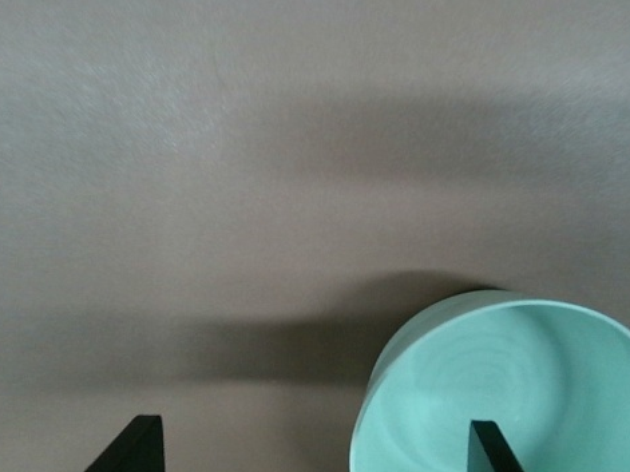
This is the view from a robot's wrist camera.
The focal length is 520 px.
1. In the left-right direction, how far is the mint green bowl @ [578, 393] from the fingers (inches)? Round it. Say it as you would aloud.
Four inches right
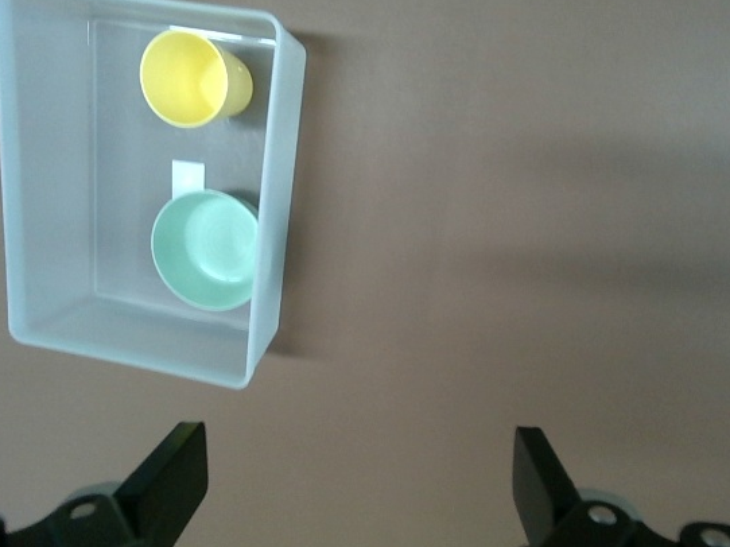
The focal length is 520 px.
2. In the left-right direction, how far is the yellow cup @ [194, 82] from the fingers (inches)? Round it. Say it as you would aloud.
Seven inches left
